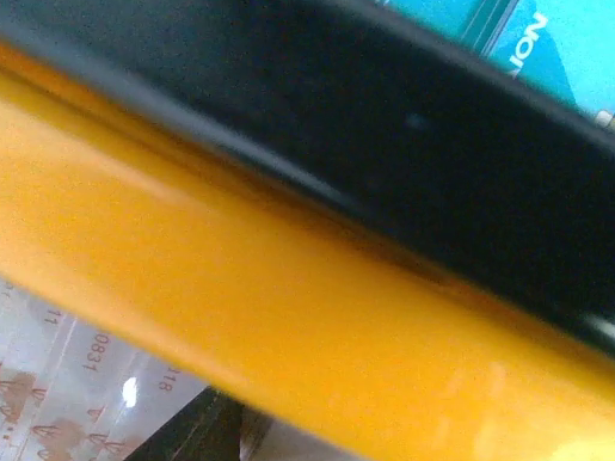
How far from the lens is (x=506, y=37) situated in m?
0.08

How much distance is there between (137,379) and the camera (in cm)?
9.4

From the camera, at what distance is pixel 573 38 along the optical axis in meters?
0.07

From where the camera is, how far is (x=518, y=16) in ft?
0.25

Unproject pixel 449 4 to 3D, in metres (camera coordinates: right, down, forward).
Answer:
(0.023, -0.037, 0.076)

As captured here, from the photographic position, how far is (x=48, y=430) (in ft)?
0.32

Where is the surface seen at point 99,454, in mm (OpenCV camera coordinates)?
(-43, 47, 98)

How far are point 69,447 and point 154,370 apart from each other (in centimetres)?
2.6

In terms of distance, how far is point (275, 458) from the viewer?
0.10 meters

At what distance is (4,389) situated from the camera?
0.322ft

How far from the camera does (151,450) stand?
67 millimetres
